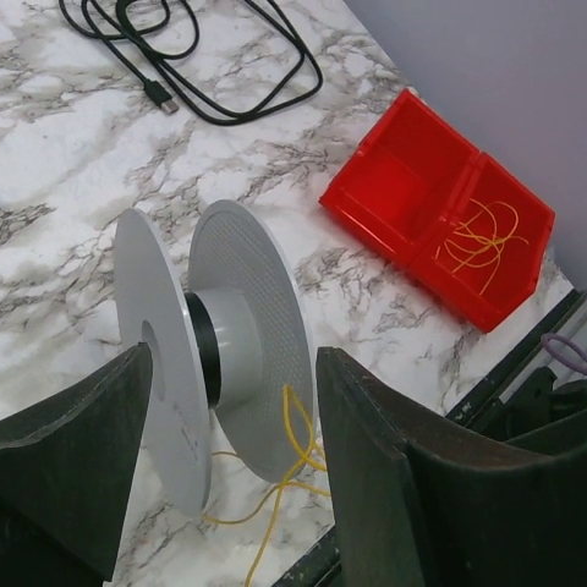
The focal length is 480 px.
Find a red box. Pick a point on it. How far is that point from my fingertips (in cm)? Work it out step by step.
Where the fingertips would meet: at (237, 359), depth ≈ 14.9 cm
Red box: at (418, 195), depth ≈ 62.1 cm
Ahead = object depth − fingertip depth = 62.1 − 14.9 = 47.2 cm
Right of the fingertips ≈ 21.6 cm
Down from the fingertips ≈ -15.4 cm
Total distance = √(ahead² + right² + down²) = √(47.2² + 21.6² + (-15.4)²) = 54.1 cm
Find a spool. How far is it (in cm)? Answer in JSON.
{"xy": [228, 339], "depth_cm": 26.7}
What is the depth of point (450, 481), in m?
0.054
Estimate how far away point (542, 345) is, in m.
0.594
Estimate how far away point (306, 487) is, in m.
0.422
